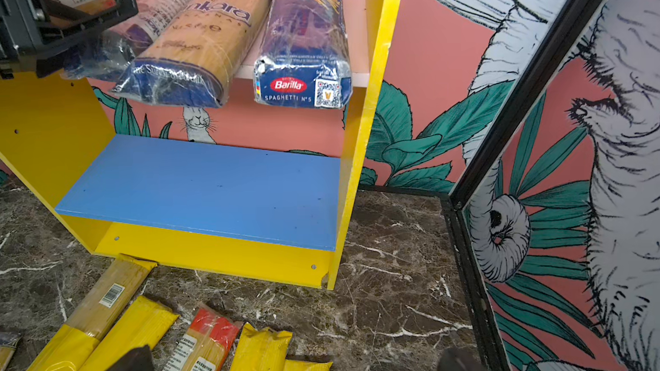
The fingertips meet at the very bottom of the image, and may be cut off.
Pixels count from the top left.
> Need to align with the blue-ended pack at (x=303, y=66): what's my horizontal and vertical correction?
Translate 0.6 centimetres right and 7.4 centimetres up.
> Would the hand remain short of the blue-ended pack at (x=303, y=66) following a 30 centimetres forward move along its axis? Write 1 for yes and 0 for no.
0
